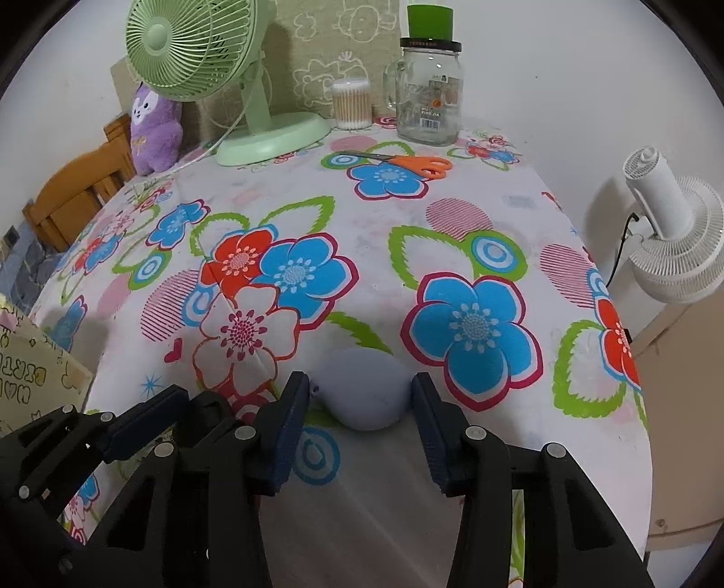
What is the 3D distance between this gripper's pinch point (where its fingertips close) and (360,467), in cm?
3.8

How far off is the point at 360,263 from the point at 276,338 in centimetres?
7.0

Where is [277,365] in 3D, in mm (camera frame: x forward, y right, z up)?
(137, -42, -28)

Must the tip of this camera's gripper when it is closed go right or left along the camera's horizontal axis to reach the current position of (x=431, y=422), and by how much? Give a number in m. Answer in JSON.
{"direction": "right", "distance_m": 0.023}

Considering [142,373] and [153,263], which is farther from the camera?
[153,263]

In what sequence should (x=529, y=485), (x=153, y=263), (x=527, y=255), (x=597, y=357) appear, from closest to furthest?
(x=529, y=485), (x=597, y=357), (x=527, y=255), (x=153, y=263)

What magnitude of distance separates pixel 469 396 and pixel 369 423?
49 millimetres

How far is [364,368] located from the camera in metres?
0.123

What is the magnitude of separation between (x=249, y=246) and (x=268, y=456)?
0.164 meters

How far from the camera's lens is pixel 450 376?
5.03 inches

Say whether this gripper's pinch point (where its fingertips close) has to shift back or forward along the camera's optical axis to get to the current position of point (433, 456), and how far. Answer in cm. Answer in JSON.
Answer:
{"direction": "back", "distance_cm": 5.0}

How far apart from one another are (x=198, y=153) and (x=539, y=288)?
0.525 m

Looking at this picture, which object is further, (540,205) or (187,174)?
(187,174)

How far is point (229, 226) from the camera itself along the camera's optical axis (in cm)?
21.5

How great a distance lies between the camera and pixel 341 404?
114mm

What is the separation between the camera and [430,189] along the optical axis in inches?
8.86

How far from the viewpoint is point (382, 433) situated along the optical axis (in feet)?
0.376

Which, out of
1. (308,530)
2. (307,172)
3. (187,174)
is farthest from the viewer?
(187,174)

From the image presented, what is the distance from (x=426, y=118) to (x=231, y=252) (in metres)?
0.260

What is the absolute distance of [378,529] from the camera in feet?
0.291

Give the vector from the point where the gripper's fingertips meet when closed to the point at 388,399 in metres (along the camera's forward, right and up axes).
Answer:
(-0.016, 0.011, -0.001)

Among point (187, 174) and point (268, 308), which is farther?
point (187, 174)

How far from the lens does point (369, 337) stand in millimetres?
144

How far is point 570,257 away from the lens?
17.1 centimetres

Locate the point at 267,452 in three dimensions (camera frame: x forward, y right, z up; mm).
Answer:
(71, -27, -42)

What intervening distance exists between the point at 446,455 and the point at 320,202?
0.688ft

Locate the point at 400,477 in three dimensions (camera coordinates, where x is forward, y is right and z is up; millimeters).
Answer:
(102, 17, -71)
